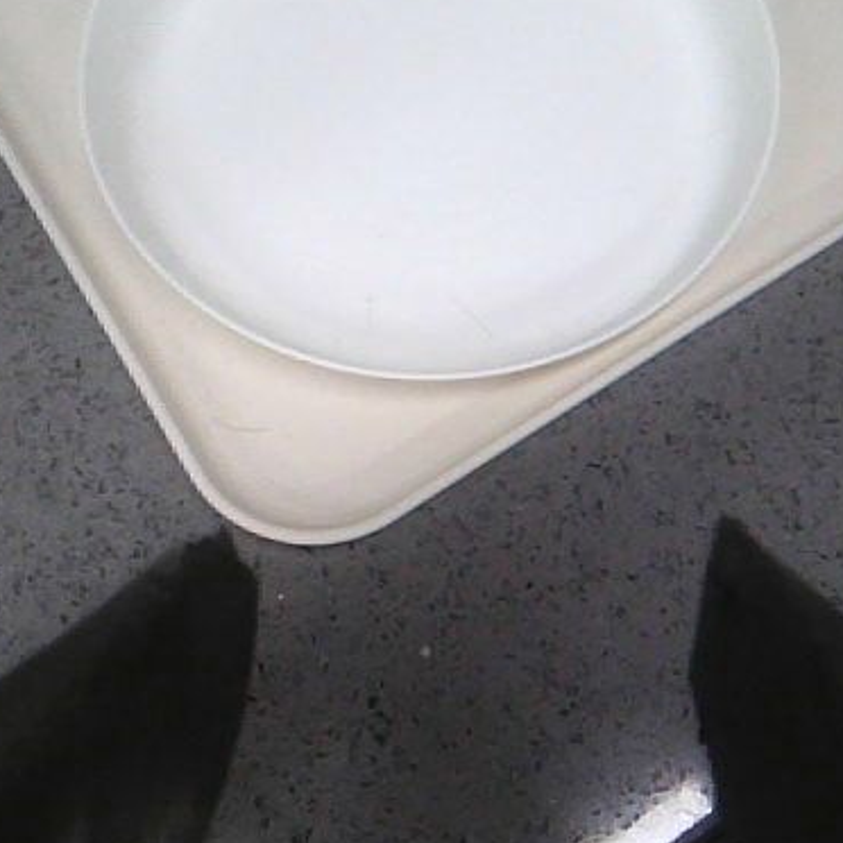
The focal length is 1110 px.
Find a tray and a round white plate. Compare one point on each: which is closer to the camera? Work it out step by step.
Tray: pixel (309, 454), depth ≈ 27.5 cm
Round white plate: pixel (431, 125), depth ≈ 31.1 cm
Depths: 27.5 < 31.1
Answer: tray
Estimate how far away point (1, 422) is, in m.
0.28
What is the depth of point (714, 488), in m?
0.28
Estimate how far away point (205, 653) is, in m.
0.11
